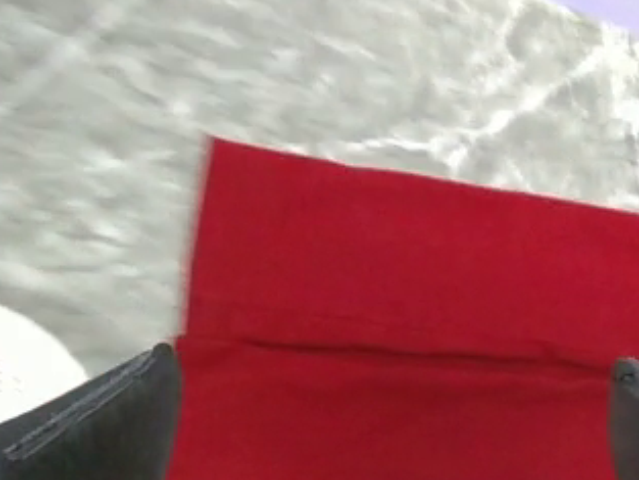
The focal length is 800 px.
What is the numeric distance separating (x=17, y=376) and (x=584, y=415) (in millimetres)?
299

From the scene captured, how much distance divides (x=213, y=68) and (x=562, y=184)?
0.758 ft

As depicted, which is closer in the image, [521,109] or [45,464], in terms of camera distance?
[45,464]

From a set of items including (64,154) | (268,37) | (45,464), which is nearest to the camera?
(45,464)

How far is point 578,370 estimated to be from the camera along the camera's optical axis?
0.457m

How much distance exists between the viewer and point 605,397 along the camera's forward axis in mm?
452

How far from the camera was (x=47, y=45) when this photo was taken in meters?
0.484

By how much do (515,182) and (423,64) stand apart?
99mm

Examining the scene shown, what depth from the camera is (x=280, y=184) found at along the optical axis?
1.552 feet

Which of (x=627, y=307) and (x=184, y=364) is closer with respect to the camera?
(x=184, y=364)

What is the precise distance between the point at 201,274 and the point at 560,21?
12.51 inches

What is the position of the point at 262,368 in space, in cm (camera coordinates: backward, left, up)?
(-42.8, 2.9, -6.8)

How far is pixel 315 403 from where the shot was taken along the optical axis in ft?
1.399

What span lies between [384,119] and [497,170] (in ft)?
0.257

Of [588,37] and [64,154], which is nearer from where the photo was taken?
[64,154]

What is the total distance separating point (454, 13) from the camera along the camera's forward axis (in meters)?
0.548

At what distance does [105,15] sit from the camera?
498 mm

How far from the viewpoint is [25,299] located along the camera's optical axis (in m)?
0.426

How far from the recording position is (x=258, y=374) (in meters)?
0.427

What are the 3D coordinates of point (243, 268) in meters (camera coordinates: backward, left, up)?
(-0.449, 0.040, -0.016)

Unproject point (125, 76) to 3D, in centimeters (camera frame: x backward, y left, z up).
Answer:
(-48.4, 11.0, 9.4)

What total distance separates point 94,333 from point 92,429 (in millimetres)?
321

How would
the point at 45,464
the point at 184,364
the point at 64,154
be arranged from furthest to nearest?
the point at 64,154 > the point at 184,364 > the point at 45,464
